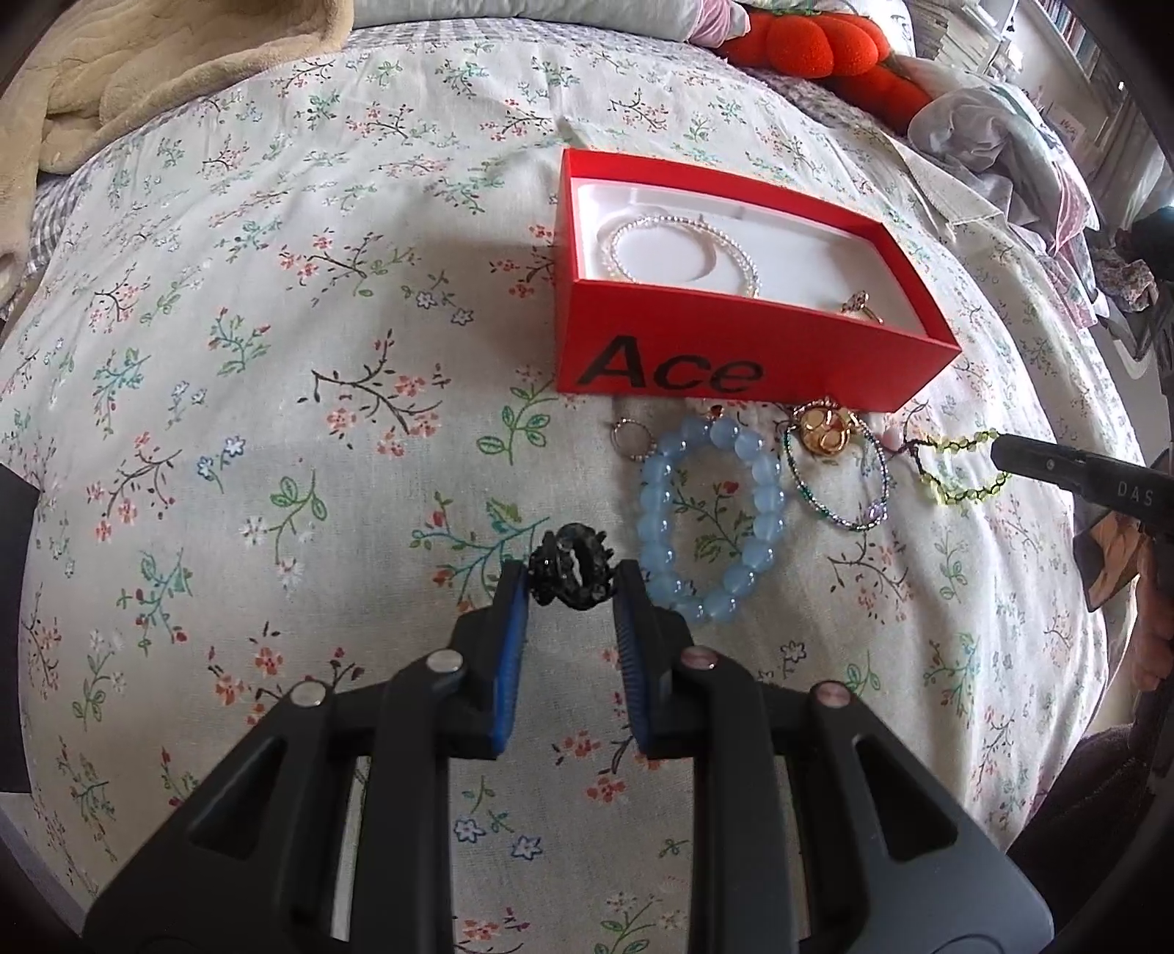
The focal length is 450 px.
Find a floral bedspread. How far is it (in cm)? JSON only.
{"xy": [283, 412], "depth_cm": 14.7}
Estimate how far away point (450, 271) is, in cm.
18.9
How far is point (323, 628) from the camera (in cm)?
12.5
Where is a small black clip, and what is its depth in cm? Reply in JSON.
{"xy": [552, 564], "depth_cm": 12.2}
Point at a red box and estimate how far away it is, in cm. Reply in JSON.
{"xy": [621, 336], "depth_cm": 14.4}
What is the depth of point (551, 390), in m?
0.17
